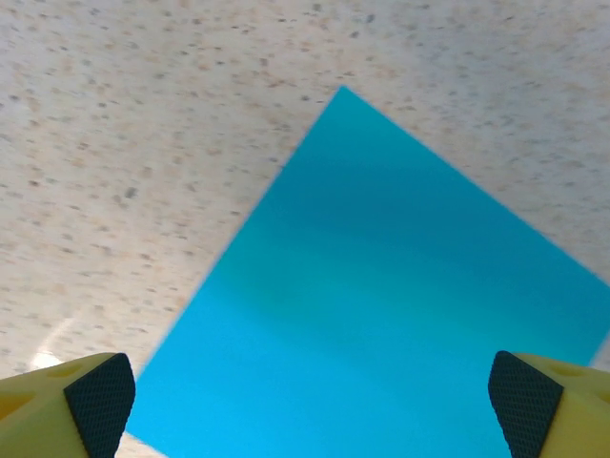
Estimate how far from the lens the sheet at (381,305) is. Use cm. About 18.2 cm.
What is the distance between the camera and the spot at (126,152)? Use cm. About 16.9 cm.
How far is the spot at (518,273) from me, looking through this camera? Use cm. About 19.0 cm.
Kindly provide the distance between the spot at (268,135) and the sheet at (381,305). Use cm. About 9.8 cm.
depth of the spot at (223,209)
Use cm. About 17.3 cm.
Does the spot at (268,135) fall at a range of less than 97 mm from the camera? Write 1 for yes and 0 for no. 0
